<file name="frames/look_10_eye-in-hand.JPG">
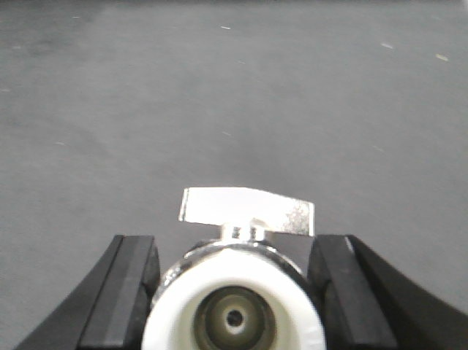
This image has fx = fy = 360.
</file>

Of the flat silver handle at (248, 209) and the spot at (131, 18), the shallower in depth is the flat silver handle at (248, 209).
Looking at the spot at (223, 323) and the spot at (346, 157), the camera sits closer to the spot at (223, 323).
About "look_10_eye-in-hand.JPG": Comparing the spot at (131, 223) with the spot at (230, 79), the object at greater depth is the spot at (230, 79).
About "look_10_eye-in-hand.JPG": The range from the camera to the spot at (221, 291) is 10.5 cm.
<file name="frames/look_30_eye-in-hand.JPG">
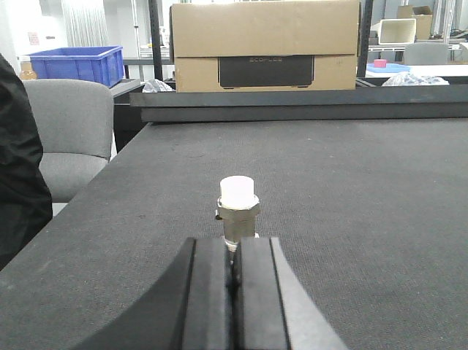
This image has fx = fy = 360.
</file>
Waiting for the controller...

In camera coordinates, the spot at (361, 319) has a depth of 30.3 cm.
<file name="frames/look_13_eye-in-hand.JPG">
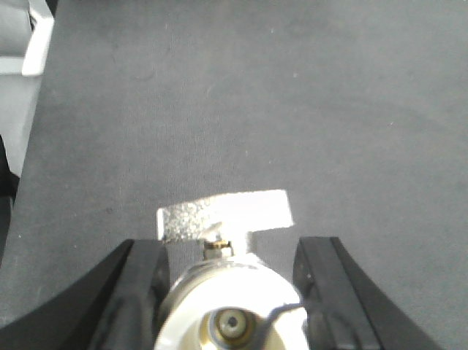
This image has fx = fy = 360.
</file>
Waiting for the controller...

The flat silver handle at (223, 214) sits 11.7 cm from the camera.
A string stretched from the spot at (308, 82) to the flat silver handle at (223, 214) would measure 54.4 cm.
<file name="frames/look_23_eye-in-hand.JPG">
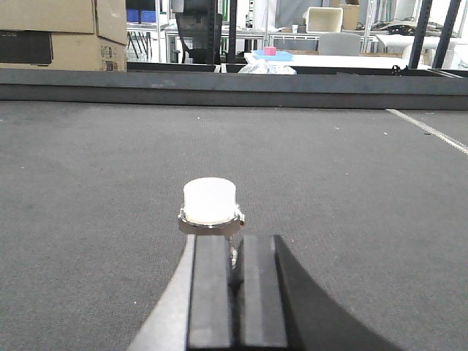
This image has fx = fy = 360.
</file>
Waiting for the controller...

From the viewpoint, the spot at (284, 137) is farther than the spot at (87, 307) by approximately 43.6 cm.
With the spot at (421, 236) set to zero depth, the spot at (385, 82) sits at 55.5 cm.
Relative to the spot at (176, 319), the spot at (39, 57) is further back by 83.3 cm.
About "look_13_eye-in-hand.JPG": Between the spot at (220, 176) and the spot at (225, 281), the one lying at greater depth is the spot at (220, 176).
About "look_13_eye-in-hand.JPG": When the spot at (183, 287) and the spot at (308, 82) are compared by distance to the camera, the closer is the spot at (183, 287).
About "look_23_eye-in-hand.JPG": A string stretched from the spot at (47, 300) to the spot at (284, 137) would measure 53.3 cm.
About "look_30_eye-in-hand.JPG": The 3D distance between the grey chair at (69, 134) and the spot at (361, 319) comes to 113.9 cm.
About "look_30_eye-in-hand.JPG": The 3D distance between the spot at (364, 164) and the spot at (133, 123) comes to 99.4 cm.
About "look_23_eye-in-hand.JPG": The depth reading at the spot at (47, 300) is 31.6 cm.
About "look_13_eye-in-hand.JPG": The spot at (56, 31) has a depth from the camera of 70.2 cm.
